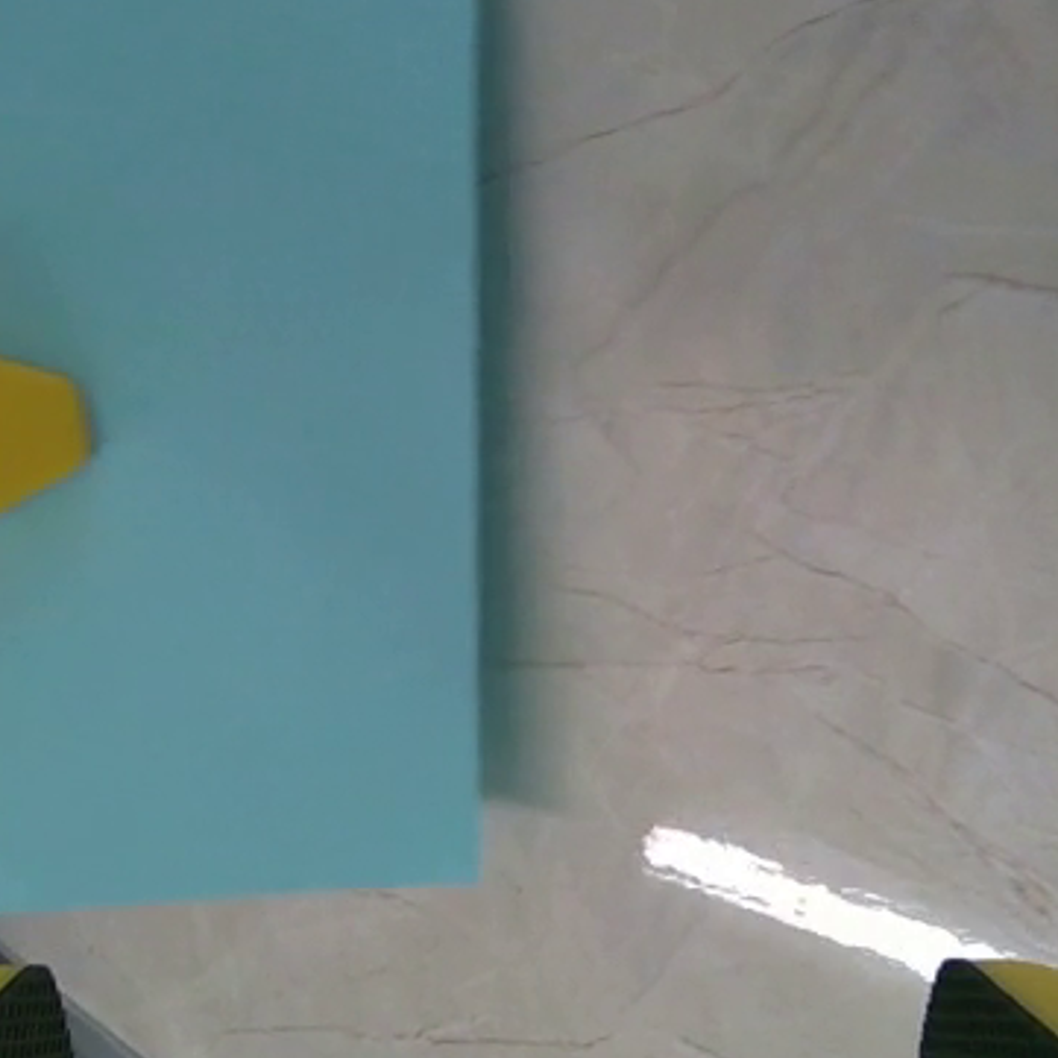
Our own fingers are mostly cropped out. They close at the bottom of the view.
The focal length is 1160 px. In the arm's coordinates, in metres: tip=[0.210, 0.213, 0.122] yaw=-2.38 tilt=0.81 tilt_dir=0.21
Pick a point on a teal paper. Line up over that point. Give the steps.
Teal paper: pixel (206, 150)
Going straight down, the gripper lands at: (985, 771)
Gap right in the picture ≈ -0.111 m
Gap up in the picture ≈ 0.104 m
Picture right, in the arm's axes = (cos(yaw), sin(yaw)) = (cos(-2.38), sin(-2.38)) = (-0.724, -0.690)
Picture up, in the arm's axes = (-sin(yaw), cos(yaw)) = (0.690, -0.724)
Move = gap right × picture right + gap up × picture up = -0.111 × (-0.724, -0.690) + 0.104 × (0.690, -0.724) = (0.152, 0.001) m
Target = tip + move = (0.210, 0.213) + (0.152, 0.001) = (0.362, 0.214) m
Distance to move = √(0.152² + 0.001²) = 0.152 m
Lined up before moving (within 0.02 m)? 0.152 ≥ 0.02, so no
